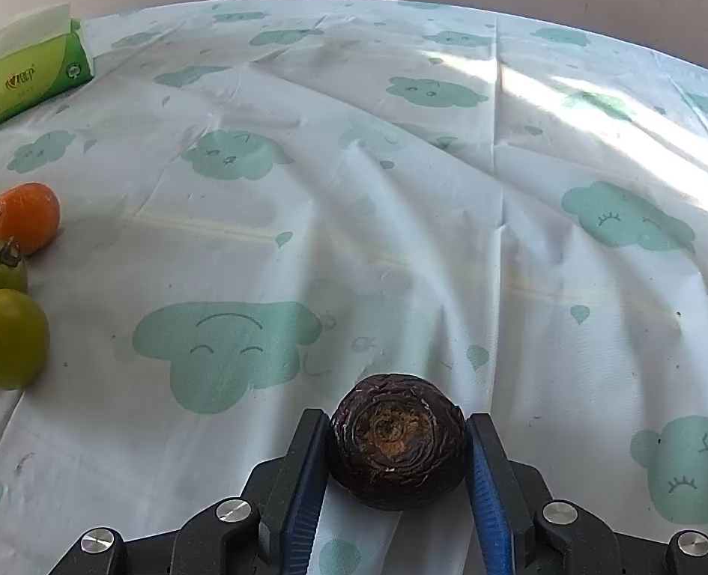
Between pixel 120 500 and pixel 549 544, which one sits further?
pixel 120 500

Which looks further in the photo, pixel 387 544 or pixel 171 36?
pixel 171 36

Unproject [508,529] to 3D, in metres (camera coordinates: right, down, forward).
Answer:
(0.026, 0.042, 0.069)

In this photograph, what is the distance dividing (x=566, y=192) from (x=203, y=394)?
0.18 metres

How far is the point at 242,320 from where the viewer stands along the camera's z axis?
0.16 meters

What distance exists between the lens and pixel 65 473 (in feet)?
0.39

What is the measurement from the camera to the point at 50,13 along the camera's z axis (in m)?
0.30

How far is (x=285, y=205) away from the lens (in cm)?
19.8

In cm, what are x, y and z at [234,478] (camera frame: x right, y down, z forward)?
(-3.4, 5.3, 11.9)

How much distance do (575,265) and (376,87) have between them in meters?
0.18

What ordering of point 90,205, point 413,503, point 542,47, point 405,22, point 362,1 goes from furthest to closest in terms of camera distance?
point 362,1 > point 405,22 > point 542,47 > point 90,205 > point 413,503

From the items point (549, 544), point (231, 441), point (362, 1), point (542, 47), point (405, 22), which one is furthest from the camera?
point (362, 1)

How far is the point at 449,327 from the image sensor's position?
0.493ft

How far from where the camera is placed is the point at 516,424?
12.6cm

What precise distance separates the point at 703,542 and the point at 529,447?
0.07 metres

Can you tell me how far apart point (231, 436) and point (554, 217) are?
0.15m

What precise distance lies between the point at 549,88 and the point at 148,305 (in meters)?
0.29

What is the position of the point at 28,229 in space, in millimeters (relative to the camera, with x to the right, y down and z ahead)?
(-150, -28, 172)

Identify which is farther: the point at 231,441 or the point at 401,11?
the point at 401,11

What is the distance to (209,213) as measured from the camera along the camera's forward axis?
0.650ft

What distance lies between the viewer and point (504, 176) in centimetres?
20.8

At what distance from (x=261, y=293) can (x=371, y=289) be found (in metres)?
0.04

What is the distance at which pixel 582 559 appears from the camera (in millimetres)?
58
